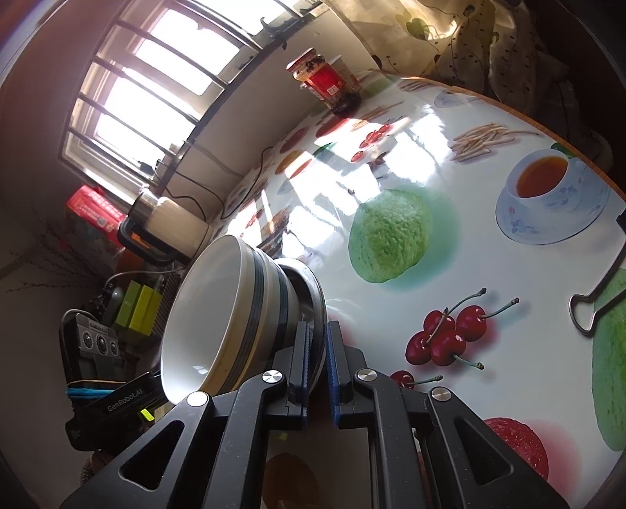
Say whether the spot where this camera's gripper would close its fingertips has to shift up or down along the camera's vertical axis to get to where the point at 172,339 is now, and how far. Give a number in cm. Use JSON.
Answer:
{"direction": "down", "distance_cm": 2.0}

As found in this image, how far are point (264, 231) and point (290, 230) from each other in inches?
2.84

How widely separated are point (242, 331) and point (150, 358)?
2.482ft

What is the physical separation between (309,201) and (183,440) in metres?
0.28

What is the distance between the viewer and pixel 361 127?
0.977 ft

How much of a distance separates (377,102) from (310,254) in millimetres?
276

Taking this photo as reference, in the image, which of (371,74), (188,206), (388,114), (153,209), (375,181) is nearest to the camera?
(375,181)

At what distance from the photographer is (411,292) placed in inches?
5.47

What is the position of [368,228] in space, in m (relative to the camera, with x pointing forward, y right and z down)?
(0.194, 0.046, -0.031)

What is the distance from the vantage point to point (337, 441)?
0.394 feet

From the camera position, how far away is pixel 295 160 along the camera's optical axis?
41.5 cm

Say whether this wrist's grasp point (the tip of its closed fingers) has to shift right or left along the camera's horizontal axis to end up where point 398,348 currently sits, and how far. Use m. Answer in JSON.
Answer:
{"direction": "right", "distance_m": 0.048}

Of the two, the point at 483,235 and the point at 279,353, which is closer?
the point at 279,353

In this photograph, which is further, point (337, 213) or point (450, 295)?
point (337, 213)

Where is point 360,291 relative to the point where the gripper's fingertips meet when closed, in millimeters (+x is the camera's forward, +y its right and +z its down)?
(40, 33, -19)

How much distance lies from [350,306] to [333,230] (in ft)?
0.28

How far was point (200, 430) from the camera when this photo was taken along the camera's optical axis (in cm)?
5.1

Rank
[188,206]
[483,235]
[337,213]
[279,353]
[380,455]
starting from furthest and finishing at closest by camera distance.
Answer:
[188,206] > [337,213] > [483,235] > [279,353] > [380,455]

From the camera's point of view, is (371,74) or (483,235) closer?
(483,235)

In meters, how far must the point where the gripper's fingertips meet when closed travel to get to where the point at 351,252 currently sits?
0.09

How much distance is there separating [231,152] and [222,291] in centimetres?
61.0

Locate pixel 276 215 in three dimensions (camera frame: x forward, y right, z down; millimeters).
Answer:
(343, -53, -74)

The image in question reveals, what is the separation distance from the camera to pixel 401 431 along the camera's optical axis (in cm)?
5.0

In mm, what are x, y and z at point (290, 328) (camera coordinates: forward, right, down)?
(118, -12, 32)

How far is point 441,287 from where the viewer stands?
125 millimetres

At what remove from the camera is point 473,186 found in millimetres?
132

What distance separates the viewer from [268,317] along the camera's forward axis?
10.7 cm
